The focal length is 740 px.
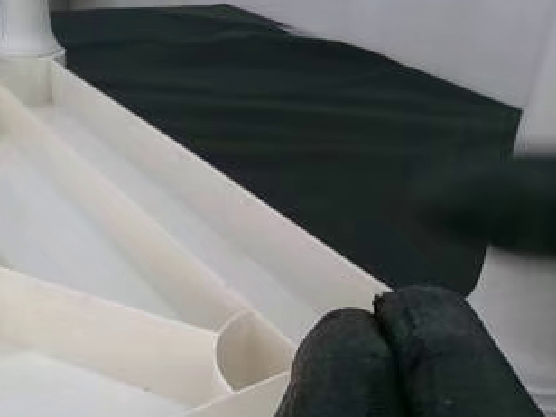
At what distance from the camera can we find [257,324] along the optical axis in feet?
0.802

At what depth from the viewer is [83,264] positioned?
319 mm

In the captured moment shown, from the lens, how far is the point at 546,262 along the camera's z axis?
188 mm

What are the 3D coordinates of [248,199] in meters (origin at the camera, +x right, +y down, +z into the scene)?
(-0.014, -0.003, 0.327)

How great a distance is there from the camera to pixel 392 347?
0.084 meters

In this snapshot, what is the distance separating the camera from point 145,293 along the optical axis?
298 mm

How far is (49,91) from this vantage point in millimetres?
543

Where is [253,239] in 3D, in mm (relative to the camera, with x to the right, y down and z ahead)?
(-11, 14, 322)

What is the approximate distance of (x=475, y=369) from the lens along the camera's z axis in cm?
7.4

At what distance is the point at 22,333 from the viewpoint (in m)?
0.277

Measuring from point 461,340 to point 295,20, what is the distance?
2.763 feet

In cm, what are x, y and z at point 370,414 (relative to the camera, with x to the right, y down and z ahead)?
(0.9, 2.0, 7.0)

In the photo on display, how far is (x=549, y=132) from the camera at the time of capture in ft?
0.608

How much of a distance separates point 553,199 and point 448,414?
0.391ft

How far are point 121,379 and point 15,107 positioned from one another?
0.880ft
